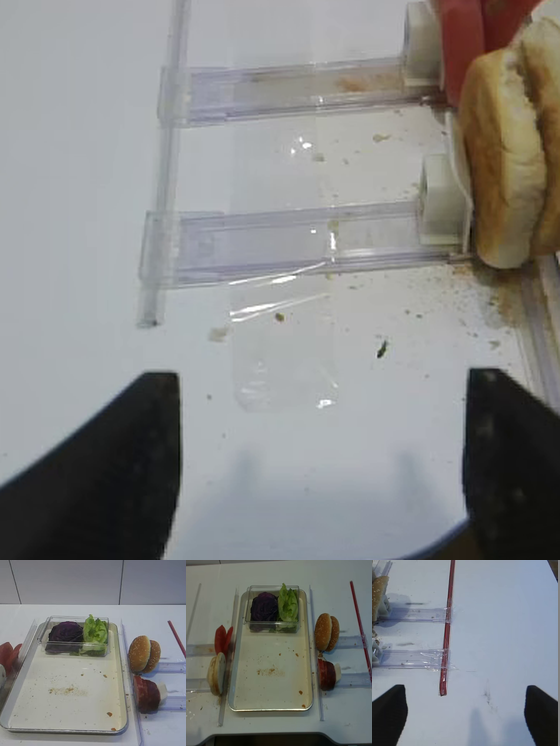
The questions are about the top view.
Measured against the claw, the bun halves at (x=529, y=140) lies right.
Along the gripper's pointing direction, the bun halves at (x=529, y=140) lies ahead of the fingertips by 0.144 m.
